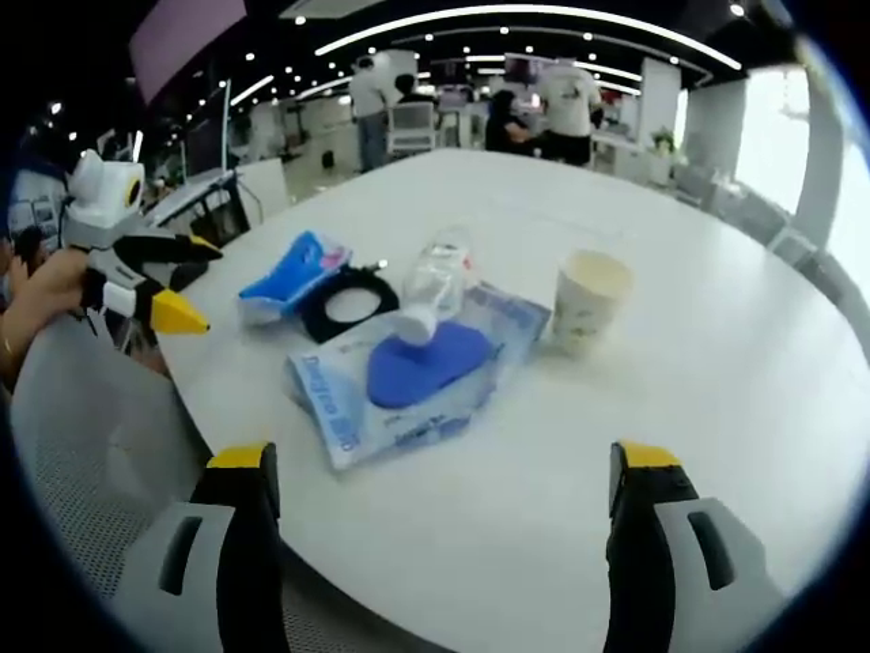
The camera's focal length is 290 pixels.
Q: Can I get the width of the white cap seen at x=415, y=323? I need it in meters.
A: 0.034 meters
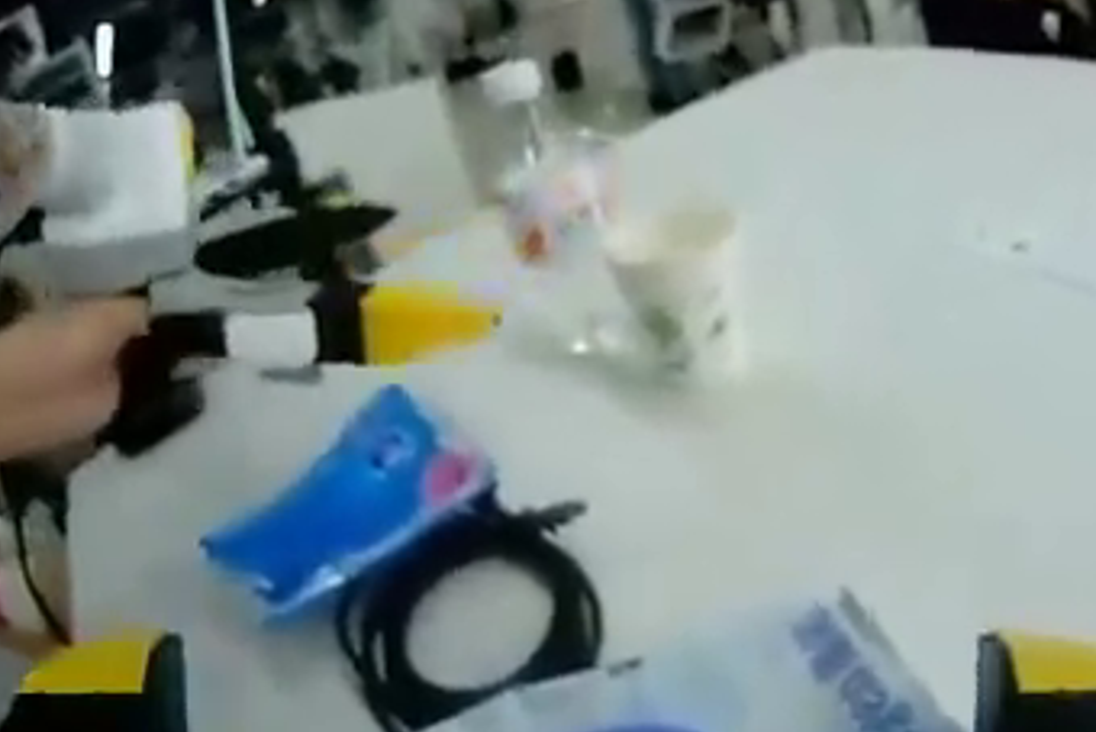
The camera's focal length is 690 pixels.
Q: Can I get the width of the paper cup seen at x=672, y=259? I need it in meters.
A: 0.056 meters
